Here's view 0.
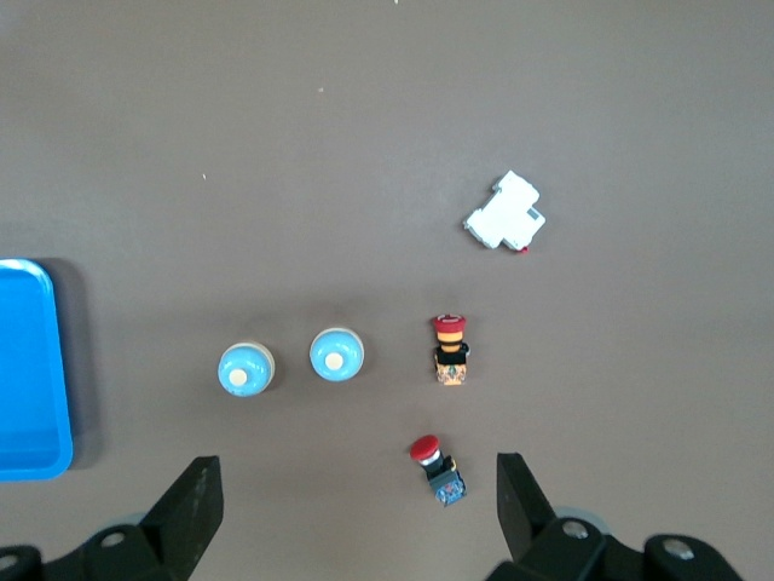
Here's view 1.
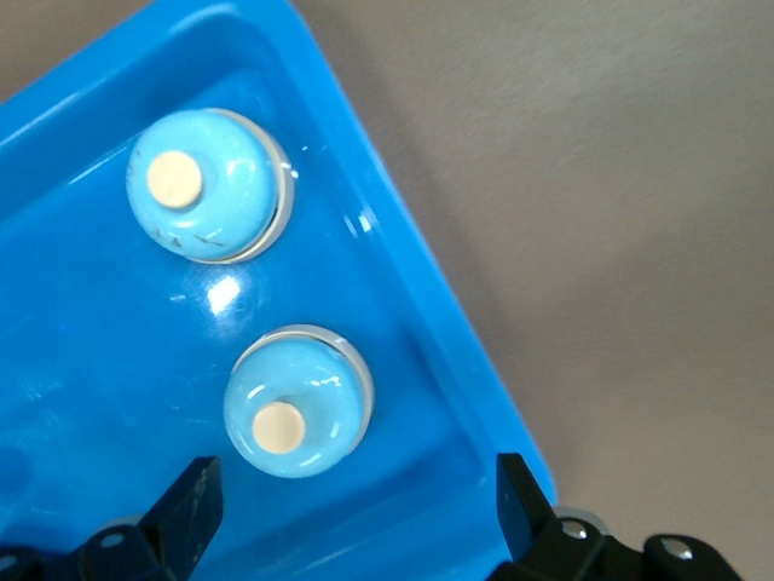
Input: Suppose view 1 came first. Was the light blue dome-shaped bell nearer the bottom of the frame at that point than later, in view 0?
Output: no
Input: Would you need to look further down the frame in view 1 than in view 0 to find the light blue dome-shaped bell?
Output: no
